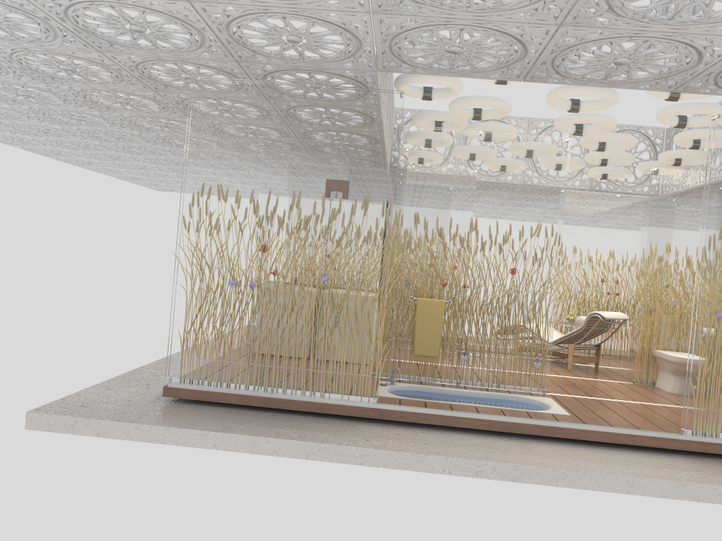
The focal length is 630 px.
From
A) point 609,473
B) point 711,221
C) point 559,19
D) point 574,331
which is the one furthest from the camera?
point 574,331

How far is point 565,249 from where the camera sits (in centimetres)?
999

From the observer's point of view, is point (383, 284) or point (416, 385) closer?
point (383, 284)

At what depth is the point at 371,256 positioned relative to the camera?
518 cm

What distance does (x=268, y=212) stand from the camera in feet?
17.2

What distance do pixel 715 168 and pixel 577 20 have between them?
2.01 metres

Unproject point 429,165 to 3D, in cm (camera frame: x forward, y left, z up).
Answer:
(639, -70, 107)

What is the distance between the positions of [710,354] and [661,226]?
2835mm

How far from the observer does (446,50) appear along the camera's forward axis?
17.2ft

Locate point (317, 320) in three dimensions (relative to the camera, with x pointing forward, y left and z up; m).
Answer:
(5.21, 0.36, -0.42)

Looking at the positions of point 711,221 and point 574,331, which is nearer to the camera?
point 711,221

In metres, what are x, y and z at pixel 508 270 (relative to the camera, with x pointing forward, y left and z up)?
(6.35, -1.49, 0.00)

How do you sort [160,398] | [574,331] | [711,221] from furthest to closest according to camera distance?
[574,331] > [160,398] > [711,221]

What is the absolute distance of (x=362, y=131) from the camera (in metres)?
5.18

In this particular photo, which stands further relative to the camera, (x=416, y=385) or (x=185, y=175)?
(x=416, y=385)

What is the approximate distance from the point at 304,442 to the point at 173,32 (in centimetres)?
324

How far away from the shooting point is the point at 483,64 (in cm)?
493

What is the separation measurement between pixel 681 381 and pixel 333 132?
16.1 feet

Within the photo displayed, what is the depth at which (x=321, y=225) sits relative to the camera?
17.1 feet

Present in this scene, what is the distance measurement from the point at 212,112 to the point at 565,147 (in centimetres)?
348

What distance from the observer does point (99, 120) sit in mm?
8599

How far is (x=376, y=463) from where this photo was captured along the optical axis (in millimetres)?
4516

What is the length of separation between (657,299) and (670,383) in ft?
3.29
